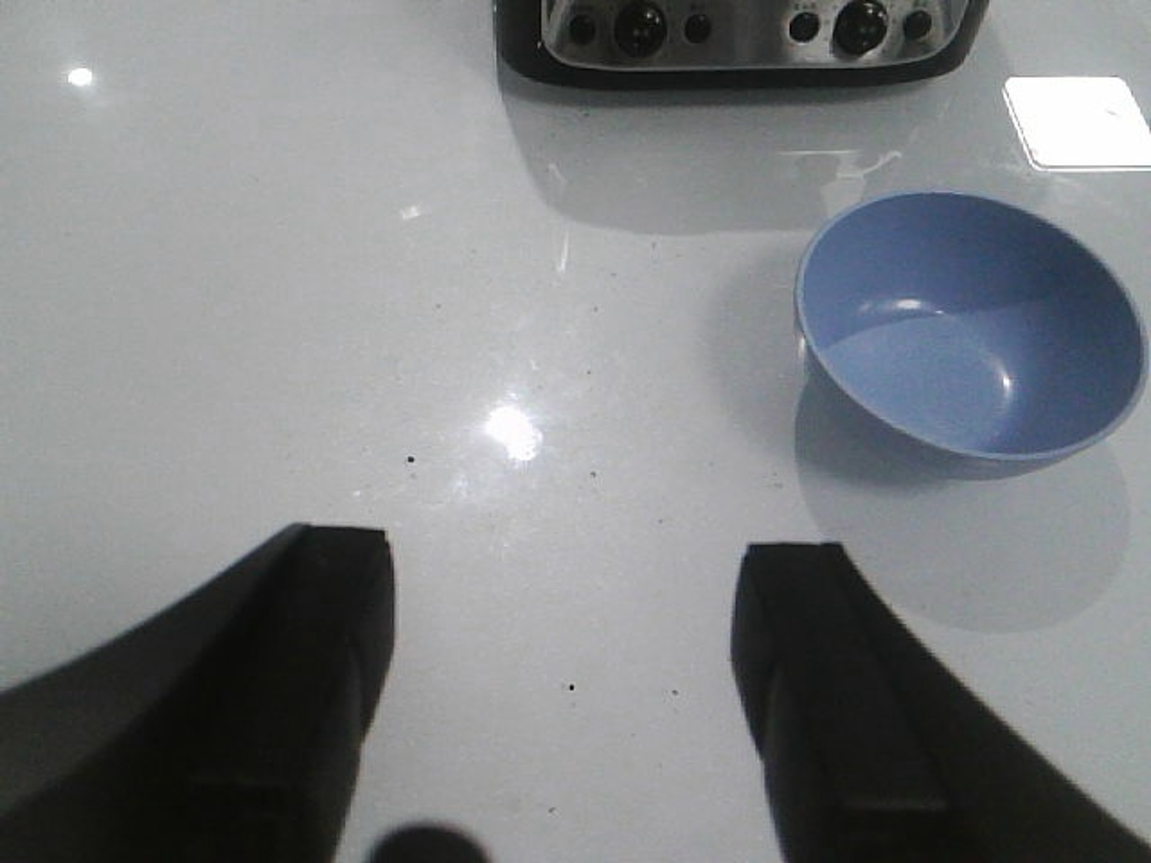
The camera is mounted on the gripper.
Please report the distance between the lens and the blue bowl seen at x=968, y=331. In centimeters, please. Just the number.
41.0

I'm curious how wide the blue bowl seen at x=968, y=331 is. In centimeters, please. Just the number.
13.4

